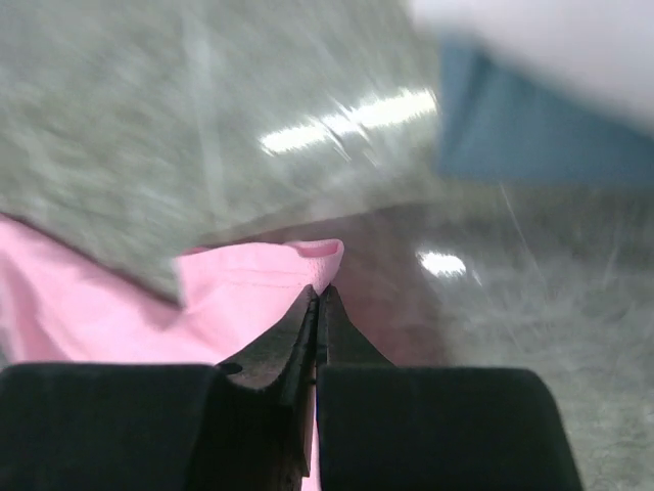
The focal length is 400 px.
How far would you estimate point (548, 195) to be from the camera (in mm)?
136

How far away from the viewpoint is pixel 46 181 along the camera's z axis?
287 mm

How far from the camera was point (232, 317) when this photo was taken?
8.89 inches

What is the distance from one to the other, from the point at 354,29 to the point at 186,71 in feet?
0.290

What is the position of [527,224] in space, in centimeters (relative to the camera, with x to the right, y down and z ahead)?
(6.8, -0.7, 14.2)

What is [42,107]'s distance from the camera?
0.255 meters

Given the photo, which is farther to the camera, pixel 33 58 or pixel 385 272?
pixel 33 58

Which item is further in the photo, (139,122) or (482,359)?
(139,122)

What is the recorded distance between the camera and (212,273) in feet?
0.745

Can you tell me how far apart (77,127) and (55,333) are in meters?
0.198

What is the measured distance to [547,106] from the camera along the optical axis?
0.109 m

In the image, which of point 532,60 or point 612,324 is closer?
point 532,60

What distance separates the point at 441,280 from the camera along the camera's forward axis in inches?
6.56

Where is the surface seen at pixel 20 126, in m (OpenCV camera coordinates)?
(-0.218, -0.081, 0.275)

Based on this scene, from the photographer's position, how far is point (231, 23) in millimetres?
168

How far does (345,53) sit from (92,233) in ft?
0.755

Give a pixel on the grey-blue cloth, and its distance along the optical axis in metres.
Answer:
[521,133], 0.116 metres

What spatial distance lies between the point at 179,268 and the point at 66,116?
0.118 m
